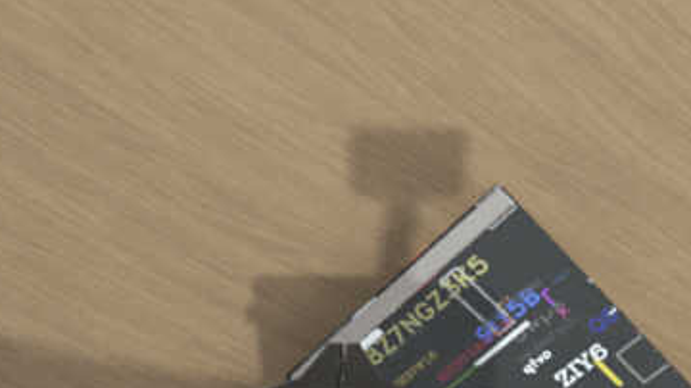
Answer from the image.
> Give me the in-plane correction for aiming the gripper at point (237, 164). Answer in centimeters. Positive means right and up.
-5.7, 3.0
> What side-to-side motion aligns the claw with the book at pixel (549, 342)? Answer in centimeters. Use signs: + is right.
9.7
> Along the gripper's pointing direction, how far is the fingertip plane from the book at pixel (549, 342)? Answer in centimeters.
8.9
